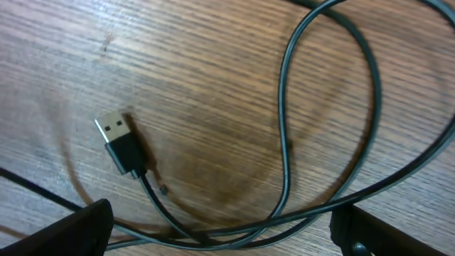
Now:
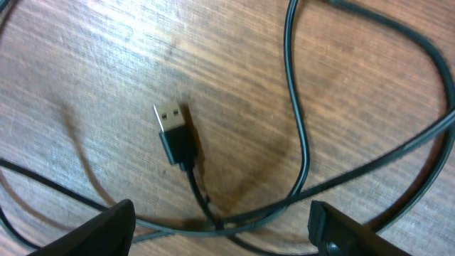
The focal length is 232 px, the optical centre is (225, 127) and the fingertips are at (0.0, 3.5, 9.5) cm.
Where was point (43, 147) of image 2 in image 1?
out of view
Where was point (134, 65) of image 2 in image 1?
[71, 65]
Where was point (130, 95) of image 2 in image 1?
[72, 97]
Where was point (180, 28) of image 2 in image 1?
[111, 23]
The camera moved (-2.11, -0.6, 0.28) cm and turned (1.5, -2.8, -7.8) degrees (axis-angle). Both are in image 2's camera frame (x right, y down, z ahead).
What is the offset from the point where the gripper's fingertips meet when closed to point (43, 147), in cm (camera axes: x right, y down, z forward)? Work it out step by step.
Match in image 1: out of view, so can't triangulate
Depth: about 13.0 cm
Right of the camera = (x - centre x) * depth / focal length = (43 - 225) * 13.0 / 232 = -10.2 cm
Down from the camera = (y - centre y) * depth / focal length = (147 - 127) * 13.0 / 232 = 1.1 cm
Offset = (right, down, depth) - fingertips = (-10.2, 1.1, 13.0) - (0.0, 3.5, 9.5) = (-10.2, -2.4, 3.5) cm
Between the fingers? no
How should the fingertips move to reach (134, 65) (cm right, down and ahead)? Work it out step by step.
Match in image 1: (71, 65)
Lens distortion: small
Corrected for the turn = (71, 65) rotated by (-1.5, 2.8, 7.8) degrees = (97, 54)
Shift in x = 97 - 134 = -37 px
Pixels from centre = 97 - 225 = -128 px
Depth = (focal length * move right - pixels from centre * move ahead) / shift = (232 * (-2.11) - (-128) * 0.28) / (-37) = (-489.52 - (-35.84)) / (-37) = -453.68 / (-37) = 12.3 cm
Right of the camera = (x - centre x) * depth / focal length = (134 - 225) * 12.3 / 232 = -4.8 cm
Down from the camera = (y - centre y) * depth / focal length = (65 - 127) * 12.3 / 232 = -3.3 cm
Offset = (right, down, depth) - fingertips = (-4.8, -3.3, 12.3) - (0.0, 3.5, 9.5) = (-4.8, -6.8, 2.8) cm
Between the fingers? no
